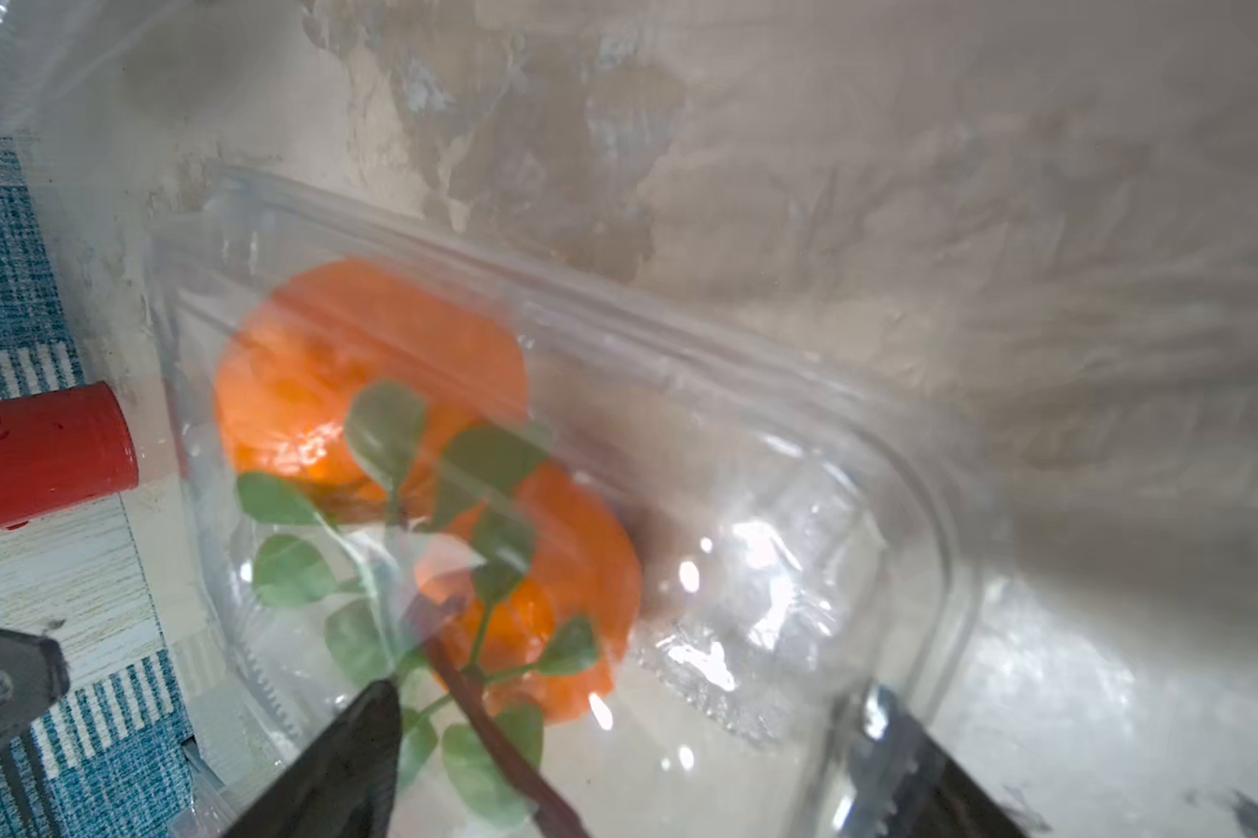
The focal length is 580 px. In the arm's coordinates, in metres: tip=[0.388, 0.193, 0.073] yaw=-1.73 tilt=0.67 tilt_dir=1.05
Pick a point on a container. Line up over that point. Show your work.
Container: pixel (787, 643)
Spot straight below the gripper: (759, 576)
Gap right in the image ≈ 0.008 m
Gap up in the image ≈ -0.014 m
Image right, in the arm's axes = (cos(yaw), sin(yaw)) = (cos(-1.73), sin(-1.73)) = (-0.159, -0.987)
Image up, in the arm's axes = (-sin(yaw), cos(yaw)) = (0.987, -0.159)
Move = gap right × image right + gap up × image up = 0.008 × (-0.159, -0.987) + (-0.014) × (0.987, -0.159) = (-0.015, -0.006) m
Goal = tip + move = (0.388, 0.193) + (-0.015, -0.006) = (0.373, 0.187) m
Length of the move = √((-0.015)² + (-0.006)²) = 0.016 m
Lined up to begin with (within 0.02 m)? 0.016 < 0.02, so yes
